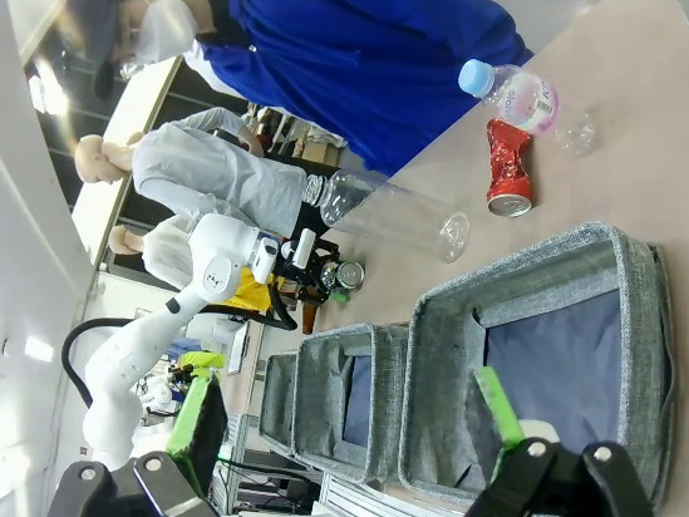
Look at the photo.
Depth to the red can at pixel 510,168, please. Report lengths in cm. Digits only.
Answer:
50
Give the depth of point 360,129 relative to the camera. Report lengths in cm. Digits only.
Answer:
83
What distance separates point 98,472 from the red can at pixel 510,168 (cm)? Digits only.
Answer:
51
